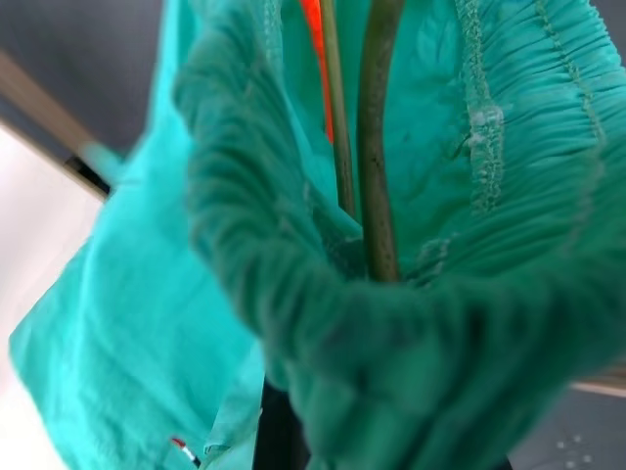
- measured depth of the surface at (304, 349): 7 cm.
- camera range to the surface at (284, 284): 7 cm.
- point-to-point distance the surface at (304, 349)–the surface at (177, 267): 6 cm.
